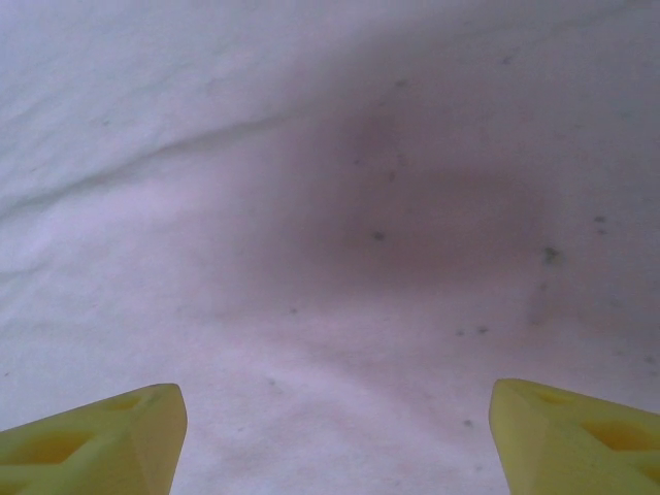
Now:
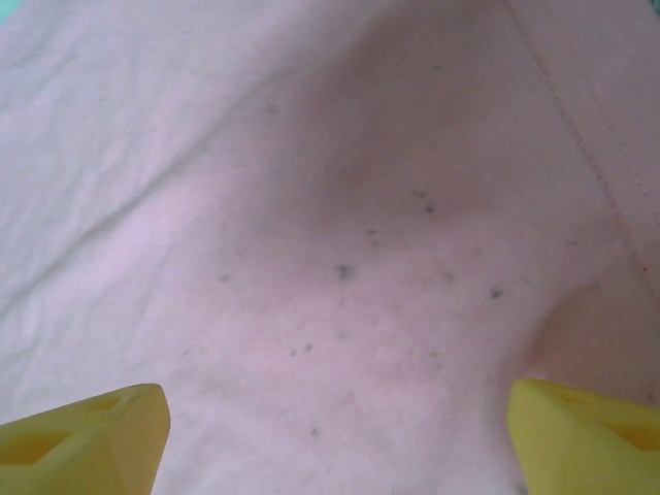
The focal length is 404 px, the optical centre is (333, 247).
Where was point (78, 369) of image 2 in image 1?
[100, 310]
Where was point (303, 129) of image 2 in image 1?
[514, 94]
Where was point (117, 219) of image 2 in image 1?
[211, 141]
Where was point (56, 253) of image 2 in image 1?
[97, 164]
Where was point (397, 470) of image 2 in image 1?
hidden
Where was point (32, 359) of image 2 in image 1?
[22, 287]
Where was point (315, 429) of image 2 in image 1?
[452, 417]
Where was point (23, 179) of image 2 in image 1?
[63, 67]
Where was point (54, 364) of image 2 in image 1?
[59, 298]
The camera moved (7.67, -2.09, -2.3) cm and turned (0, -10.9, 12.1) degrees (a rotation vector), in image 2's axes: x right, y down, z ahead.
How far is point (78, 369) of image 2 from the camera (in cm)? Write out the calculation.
Match in image 1: (100, 310)
Lens distortion: small
With the camera's turn undone = (100, 310) rotated by (0, 10.9, -12.1) degrees = (209, 341)
Shift in x = 209 - 78 = 131 px
Pixels from centre = 209 - 333 = -124 px
Depth = (focal length × move right - pixels from centre × move ahead) / shift = (404 × 7.67 - (-124) × (-2.3)) / 131 = (3098.68 - 285.2) / 131 = 2813.48 / 131 = 21.5 cm
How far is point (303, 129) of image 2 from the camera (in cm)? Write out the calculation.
Match in image 1: (514, 94)
Lens distortion: small
With the camera's turn undone = (514, 94) rotated by (0, 10.9, -12.1) degrees = (573, 31)
Shift in x = 573 - 303 = 270 px
Pixels from centre = 573 - 333 = 240 px
Depth = (focal length × move right - pixels from centre × move ahead) / shift = (404 × 7.67 - 240 × (-2.3)) / 270 = (3098.68 - (-552)) / 270 = 3650.68 / 270 = 13.5 cm
